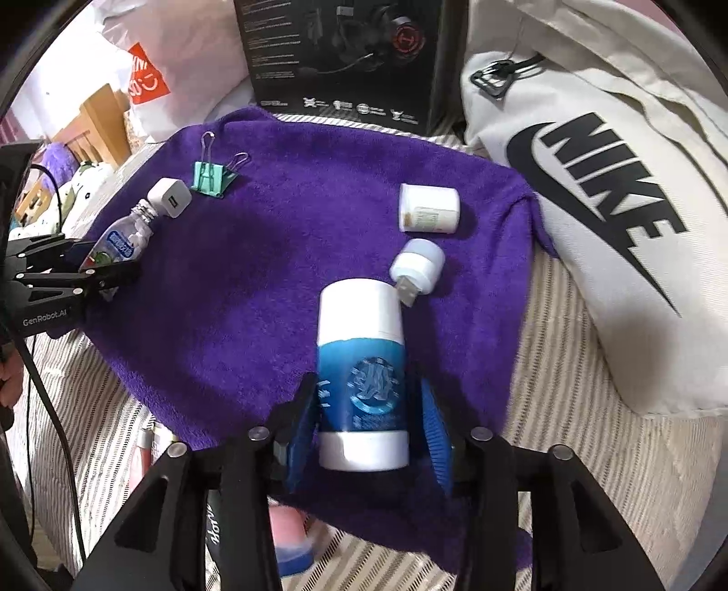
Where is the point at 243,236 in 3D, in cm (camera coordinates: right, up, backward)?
(-8.5, 4.9, -17.1)

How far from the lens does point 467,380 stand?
0.113m

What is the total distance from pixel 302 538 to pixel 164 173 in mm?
316

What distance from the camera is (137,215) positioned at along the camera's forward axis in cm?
15.3

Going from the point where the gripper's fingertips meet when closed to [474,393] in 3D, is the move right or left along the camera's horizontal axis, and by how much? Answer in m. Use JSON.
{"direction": "right", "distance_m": 0.042}

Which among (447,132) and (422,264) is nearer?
(422,264)

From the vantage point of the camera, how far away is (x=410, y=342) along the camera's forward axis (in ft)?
0.457

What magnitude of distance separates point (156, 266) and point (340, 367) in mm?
171

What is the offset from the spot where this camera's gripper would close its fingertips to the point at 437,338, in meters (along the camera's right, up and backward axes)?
(0.033, 0.022, -0.010)

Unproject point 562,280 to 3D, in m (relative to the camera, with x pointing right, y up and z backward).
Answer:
(0.133, 0.020, -0.160)

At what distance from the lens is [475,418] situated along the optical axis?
0.321 ft

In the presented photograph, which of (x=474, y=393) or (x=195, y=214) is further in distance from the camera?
(x=195, y=214)

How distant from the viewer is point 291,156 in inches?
7.73

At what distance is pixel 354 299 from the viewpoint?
0.111 meters

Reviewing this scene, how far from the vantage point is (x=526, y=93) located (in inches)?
4.78

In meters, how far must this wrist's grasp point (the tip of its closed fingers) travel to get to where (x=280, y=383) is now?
0.046

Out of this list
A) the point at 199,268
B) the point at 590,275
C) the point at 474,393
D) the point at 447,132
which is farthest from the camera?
the point at 447,132

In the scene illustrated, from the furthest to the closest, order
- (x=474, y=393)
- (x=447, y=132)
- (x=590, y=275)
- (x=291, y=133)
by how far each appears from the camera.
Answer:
1. (x=447, y=132)
2. (x=291, y=133)
3. (x=590, y=275)
4. (x=474, y=393)

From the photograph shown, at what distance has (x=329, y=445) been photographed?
9.2 cm

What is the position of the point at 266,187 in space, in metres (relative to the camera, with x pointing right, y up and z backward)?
(-0.079, 0.094, -0.191)

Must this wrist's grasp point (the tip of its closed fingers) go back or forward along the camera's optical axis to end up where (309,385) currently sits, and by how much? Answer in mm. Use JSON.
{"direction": "back", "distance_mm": 27}

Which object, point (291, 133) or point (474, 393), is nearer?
point (474, 393)

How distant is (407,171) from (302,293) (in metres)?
0.108

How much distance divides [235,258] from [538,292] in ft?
0.645

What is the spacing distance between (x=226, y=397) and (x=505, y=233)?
17.5 centimetres

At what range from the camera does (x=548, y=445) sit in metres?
0.117

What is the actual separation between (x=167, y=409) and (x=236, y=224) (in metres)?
0.134
